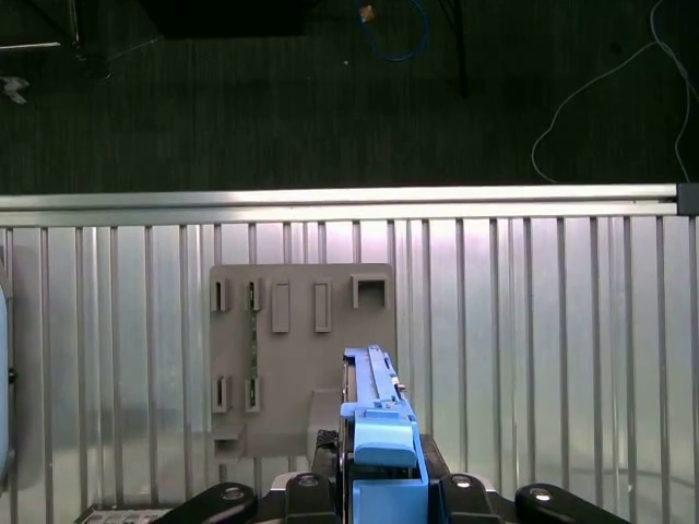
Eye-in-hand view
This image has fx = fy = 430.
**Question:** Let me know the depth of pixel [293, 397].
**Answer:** 48.4cm

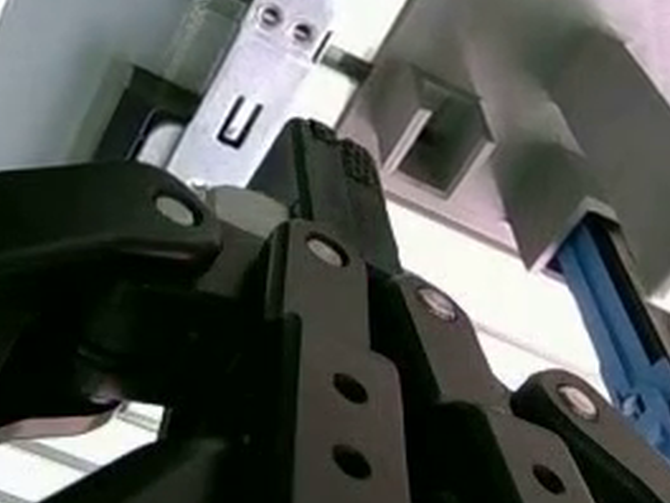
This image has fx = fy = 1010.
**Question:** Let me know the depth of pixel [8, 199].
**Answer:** 10.2cm

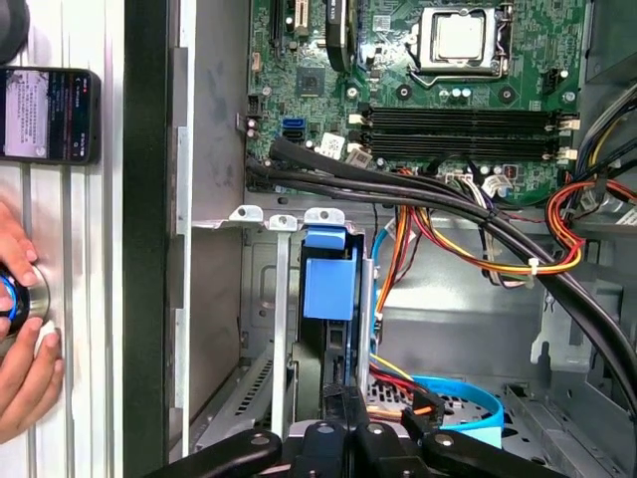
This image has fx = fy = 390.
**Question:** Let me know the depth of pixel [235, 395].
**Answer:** 25.2cm

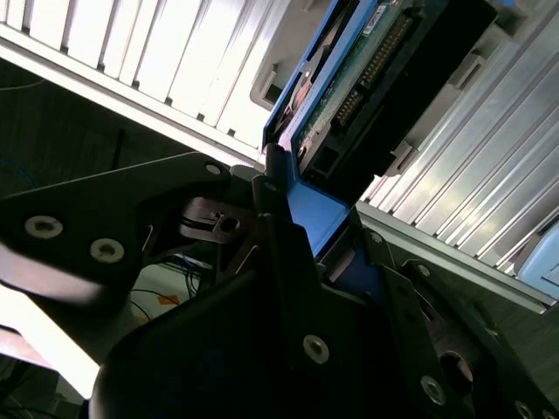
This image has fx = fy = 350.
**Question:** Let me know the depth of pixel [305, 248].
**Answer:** 9.2cm

